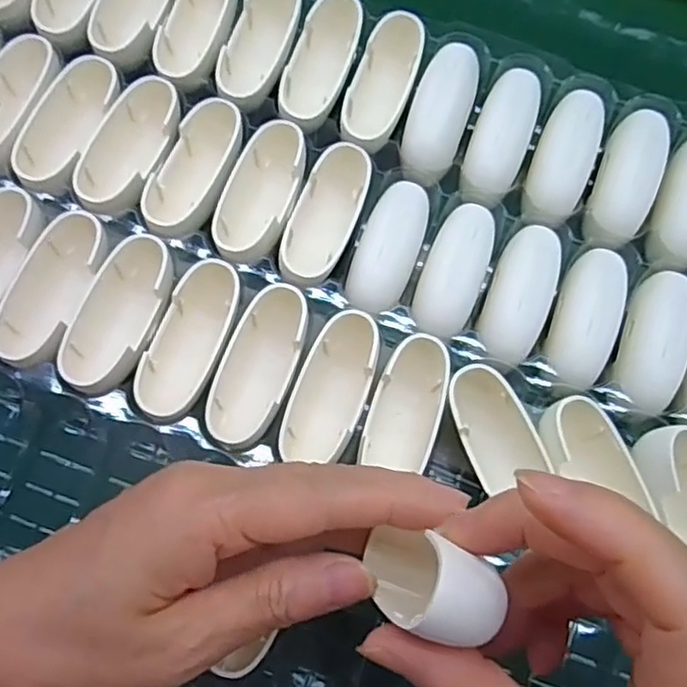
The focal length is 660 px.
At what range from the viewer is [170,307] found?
279 millimetres

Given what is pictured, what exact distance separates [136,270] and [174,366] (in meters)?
0.047

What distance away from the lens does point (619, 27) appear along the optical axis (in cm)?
40.8

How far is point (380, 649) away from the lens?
0.577 feet

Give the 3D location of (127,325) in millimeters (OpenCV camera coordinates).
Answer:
(-95, -8, 294)

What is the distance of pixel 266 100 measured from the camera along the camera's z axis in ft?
1.035

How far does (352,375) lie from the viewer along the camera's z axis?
0.952 ft

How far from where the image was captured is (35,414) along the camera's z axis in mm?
272

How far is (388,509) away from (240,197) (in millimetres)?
179

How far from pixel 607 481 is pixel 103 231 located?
23.0 cm

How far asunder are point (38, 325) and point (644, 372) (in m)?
0.249

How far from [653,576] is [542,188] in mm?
221

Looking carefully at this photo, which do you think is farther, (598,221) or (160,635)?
(598,221)

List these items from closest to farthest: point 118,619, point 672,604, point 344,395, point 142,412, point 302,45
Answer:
point 672,604 → point 118,619 → point 142,412 → point 344,395 → point 302,45

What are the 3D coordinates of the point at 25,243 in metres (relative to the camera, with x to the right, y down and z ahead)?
(-0.133, -0.042, 0.281)

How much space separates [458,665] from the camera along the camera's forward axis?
17.2 centimetres

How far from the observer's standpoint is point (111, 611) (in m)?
0.170

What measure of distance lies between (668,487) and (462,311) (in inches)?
4.15

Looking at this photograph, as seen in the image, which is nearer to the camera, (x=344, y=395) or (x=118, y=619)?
(x=118, y=619)

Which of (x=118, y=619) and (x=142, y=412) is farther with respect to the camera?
(x=142, y=412)

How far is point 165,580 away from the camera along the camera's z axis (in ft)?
0.572

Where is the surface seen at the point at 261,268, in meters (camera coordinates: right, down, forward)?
(-0.035, -0.032, 0.287)

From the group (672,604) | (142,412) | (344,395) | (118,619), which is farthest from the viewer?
(344,395)
